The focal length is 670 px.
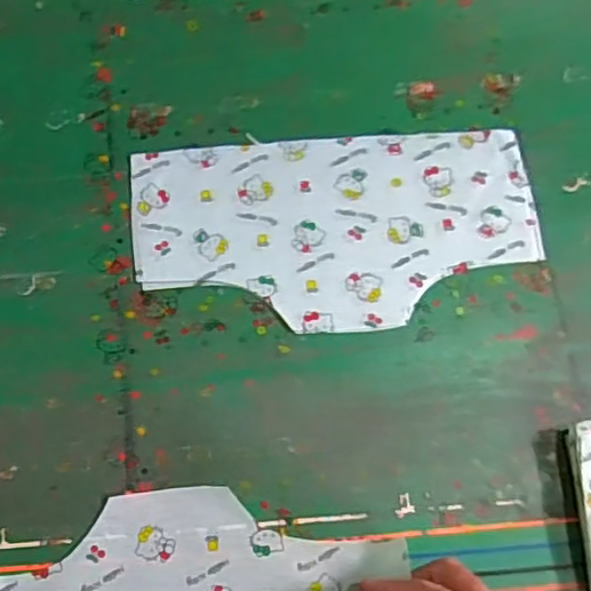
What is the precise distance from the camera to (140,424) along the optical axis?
19.59 inches

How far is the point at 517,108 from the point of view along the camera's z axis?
0.681 m

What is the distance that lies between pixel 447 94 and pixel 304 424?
33.4cm

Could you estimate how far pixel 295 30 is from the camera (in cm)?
67.3

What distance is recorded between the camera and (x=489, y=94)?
684 mm

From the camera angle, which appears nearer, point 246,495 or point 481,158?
point 246,495

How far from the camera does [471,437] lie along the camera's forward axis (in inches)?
21.71

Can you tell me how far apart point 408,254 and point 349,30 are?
0.743ft

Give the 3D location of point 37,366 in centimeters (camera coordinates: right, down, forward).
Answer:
(-20.3, 5.6, 49.8)

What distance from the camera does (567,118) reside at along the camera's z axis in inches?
27.24

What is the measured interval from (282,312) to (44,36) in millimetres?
340

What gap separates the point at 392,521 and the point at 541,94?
406 mm

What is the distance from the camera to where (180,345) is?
0.527 meters

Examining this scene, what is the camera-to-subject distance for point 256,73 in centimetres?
64.5

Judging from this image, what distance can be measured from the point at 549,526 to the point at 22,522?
392 mm

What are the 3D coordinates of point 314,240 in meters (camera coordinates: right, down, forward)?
(0.010, -0.041, 0.589)

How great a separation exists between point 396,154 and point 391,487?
0.940ft

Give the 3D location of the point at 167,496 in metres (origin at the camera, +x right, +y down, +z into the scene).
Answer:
(-0.095, 0.151, 0.479)

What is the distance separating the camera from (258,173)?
601 mm
